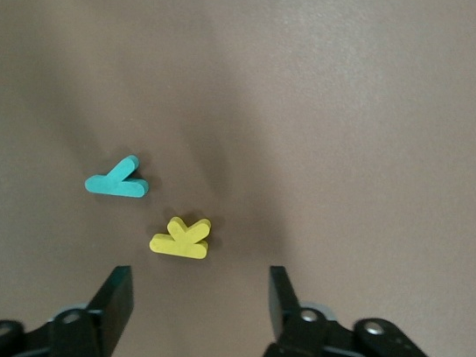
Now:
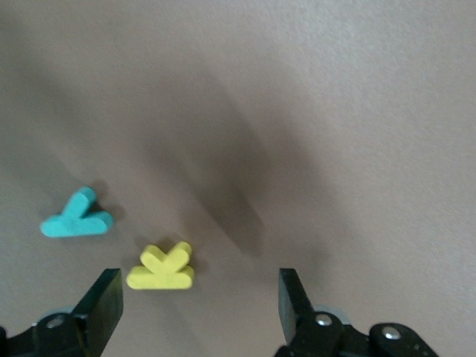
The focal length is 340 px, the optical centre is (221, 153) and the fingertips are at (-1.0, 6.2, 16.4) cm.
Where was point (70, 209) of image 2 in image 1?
[115, 172]
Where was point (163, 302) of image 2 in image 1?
[178, 267]
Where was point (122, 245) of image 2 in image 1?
[151, 212]
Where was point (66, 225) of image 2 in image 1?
[108, 184]
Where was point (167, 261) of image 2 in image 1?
[189, 232]
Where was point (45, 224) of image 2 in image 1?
[90, 181]
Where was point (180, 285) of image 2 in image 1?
[195, 255]
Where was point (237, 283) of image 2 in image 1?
[242, 263]
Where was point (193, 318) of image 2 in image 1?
[198, 287]
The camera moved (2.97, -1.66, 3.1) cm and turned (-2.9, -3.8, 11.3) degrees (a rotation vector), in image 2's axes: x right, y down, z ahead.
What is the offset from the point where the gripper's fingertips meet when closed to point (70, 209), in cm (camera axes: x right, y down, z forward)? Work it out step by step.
Match in image 1: (115, 172)
Lens distortion: small
Without the rotation = (115, 172) rotated by (2.9, 3.8, -11.3) degrees = (143, 172)
Shift in x = 143 - 70 = 73 px
Pixels from centre = 143 - 221 = -78 px
Depth = (focal length * move right - pixels from centre * move ahead) / shift = (340 * 2.97 - (-78) * 3.1) / 73 = (1009.8 - (-241.8)) / 73 = 1251.6 / 73 = 17.1 cm
Right of the camera = (x - centre x) * depth / focal length = (70 - 221) * 17.1 / 340 = -7.6 cm
Down from the camera = (y - centre y) * depth / focal length = (209 - 153) * 17.1 / 340 = 2.8 cm
Offset = (right, down, depth) - fingertips = (-7.6, 2.8, 17.1) - (-1.0, 6.2, 16.4) = (-6.6, -3.4, 0.7) cm
If I closed now, would that point be between the fingertips? no
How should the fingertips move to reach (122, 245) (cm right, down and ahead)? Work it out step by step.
Match in image 1: (151, 212)
Lens distortion: small
Without the rotation = (151, 212) rotated by (2.9, 3.8, -11.3) degrees = (186, 204)
Shift in x = 186 - 122 = 64 px
Pixels from centre = 186 - 221 = -35 px
Depth = (focal length * move right - pixels from centre * move ahead) / shift = (340 * 2.97 - (-35) * 3.1) / 64 = (1009.8 - (-108.5)) / 64 = 1118.3 / 64 = 17.5 cm
Right of the camera = (x - centre x) * depth / focal length = (122 - 221) * 17.5 / 340 = -5.1 cm
Down from the camera = (y - centre y) * depth / focal length = (245 - 153) * 17.5 / 340 = 4.7 cm
Offset = (right, down, depth) - fingertips = (-5.1, 4.7, 17.5) - (-1.0, 6.2, 16.4) = (-4.1, -1.5, 1.1) cm
If I closed now, would that point be between the fingertips? maybe
